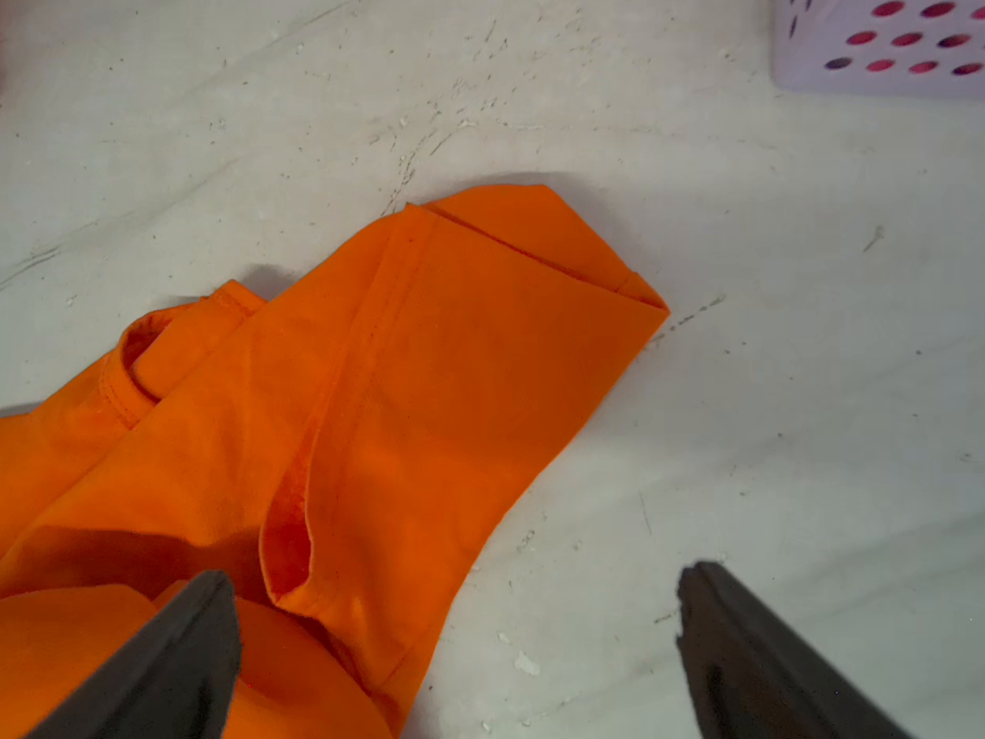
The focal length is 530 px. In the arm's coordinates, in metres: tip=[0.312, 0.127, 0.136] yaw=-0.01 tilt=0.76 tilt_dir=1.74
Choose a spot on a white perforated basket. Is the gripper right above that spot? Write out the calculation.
White perforated basket: pixel (984, 19)
Going straight down, the gripper lands at: (505, 524)
Error right in the picture ≈ 0.164 m
Error up in the picture ≈ 0.153 m
Picture right, in the arm's axes = (cos(yaw), sin(yaw)) = (cos(-0.01), sin(-0.01)) = (1.000, -0.010)
Picture up, in the arm's axes = (-sin(yaw), cos(yaw)) = (0.010, 1.000)
Move = error right · picture right + error up · picture up = 0.164 · (1.000, -0.010) + 0.153 · (0.010, 1.000) = (0.166, 0.151) m
Target = tip + move = (0.312, 0.127) + (0.166, 0.151) = (0.478, 0.278) m
Distance to move = √(0.166² + 0.151²) = 0.224 m
Lined up (within 0.02 m)? 0.224 ≥ 0.02, so no
